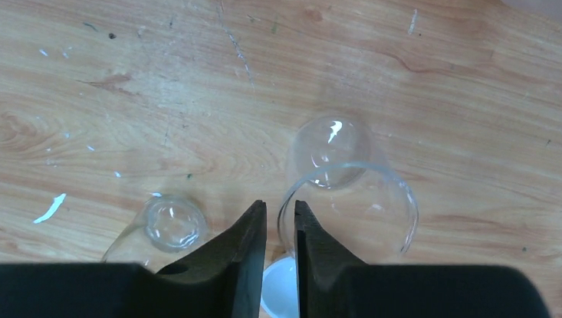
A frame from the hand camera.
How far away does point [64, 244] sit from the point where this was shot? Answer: 228 mm
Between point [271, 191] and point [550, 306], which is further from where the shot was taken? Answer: point [550, 306]
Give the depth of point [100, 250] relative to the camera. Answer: 230 mm
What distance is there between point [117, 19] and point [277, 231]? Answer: 152 mm
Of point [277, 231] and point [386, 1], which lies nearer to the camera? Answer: point [386, 1]
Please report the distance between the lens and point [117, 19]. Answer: 169 mm
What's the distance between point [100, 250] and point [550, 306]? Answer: 340 mm
